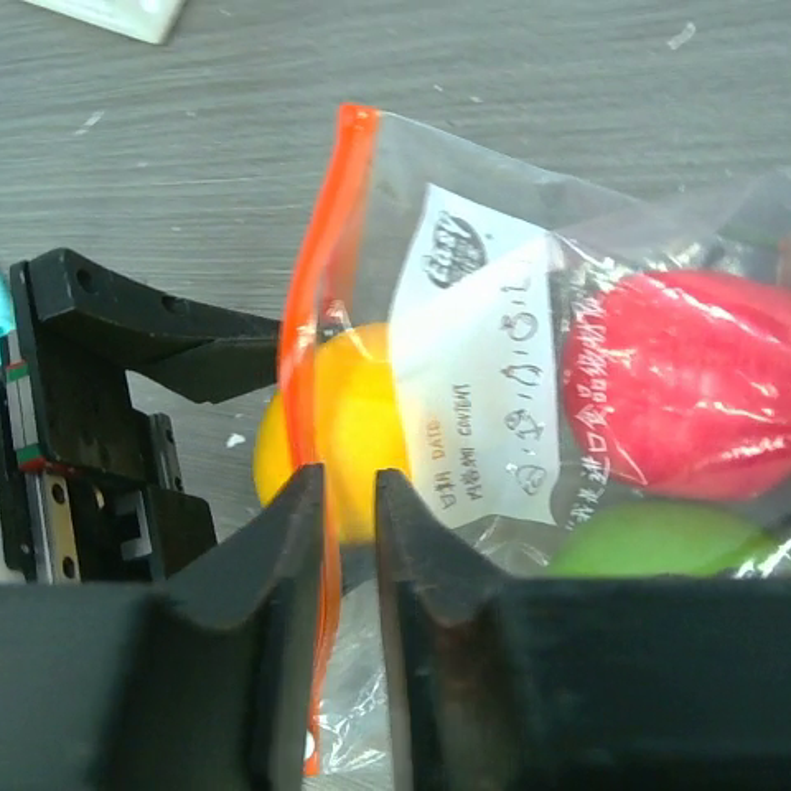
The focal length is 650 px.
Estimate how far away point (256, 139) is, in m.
0.357
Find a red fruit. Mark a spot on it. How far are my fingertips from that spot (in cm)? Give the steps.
Where the fingertips would meet: at (347, 480), depth ~ 14.9 cm
Red fruit: at (701, 371), depth ~ 18.1 cm
Ahead = object depth - fingertip depth = 18.1 - 14.9 = 3.2 cm
Right of the fingertips ~ 9.9 cm
Down from the fingertips ~ -2.7 cm
Distance = sqrt(ahead**2 + right**2 + down**2) = sqrt(3.2**2 + 9.9**2 + (-2.7)**2) = 10.7 cm
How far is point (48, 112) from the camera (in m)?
0.434
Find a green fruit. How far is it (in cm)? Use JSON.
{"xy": [635, 539], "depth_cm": 18.7}
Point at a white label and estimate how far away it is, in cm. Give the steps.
Position in the image: (470, 325)
Edge pixels: (473, 520), (476, 203)
Size in pixels = sqrt((476 - 473)**2 + (520 - 203)**2) = 317 px
Physical size ~ 10.6 cm
Depth = focal length * physical size / size in pixels = 650 * 10.6 / 317 = 21.7 cm
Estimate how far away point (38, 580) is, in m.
0.162
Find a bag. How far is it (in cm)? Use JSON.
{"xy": [617, 386], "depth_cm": 19.0}
